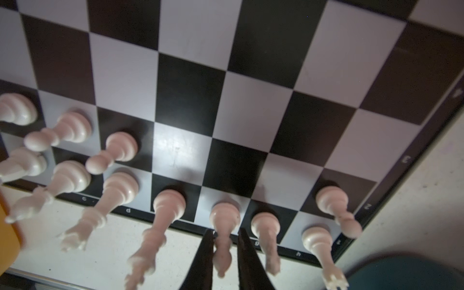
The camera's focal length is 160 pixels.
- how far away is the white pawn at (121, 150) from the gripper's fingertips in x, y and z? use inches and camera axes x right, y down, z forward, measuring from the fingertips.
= [-2.0, -1.9, -0.4]
